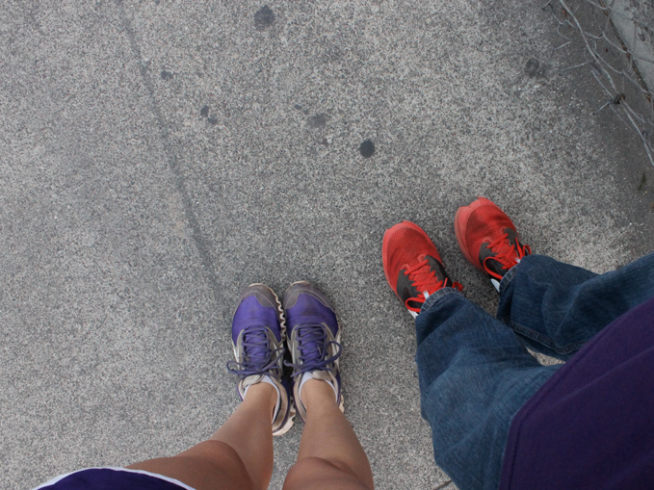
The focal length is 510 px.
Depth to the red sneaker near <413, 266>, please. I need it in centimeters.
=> 90.6
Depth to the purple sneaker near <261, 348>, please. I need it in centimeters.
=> 92.5
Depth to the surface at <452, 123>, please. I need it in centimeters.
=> 94.1
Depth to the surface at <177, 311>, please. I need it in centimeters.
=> 94.0
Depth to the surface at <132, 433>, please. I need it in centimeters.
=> 94.3
